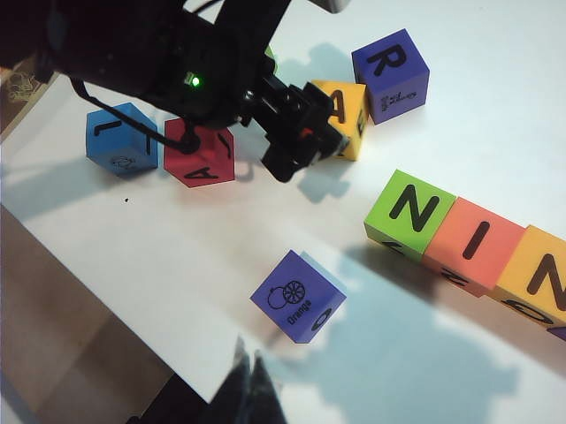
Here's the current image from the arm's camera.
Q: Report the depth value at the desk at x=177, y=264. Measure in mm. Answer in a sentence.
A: Relative to the camera, the desk at x=177, y=264 sits at a depth of 411 mm.
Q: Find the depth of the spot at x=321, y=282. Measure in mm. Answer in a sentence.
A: The depth of the spot at x=321, y=282 is 317 mm.
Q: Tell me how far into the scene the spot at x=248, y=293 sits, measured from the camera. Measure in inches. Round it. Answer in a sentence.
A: The camera sees the spot at x=248, y=293 at a depth of 15 in.
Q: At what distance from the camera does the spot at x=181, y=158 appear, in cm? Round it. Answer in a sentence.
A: The range from the camera to the spot at x=181, y=158 is 38 cm.
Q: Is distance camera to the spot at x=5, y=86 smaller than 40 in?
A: Yes.
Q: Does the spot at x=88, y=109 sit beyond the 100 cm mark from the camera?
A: No.
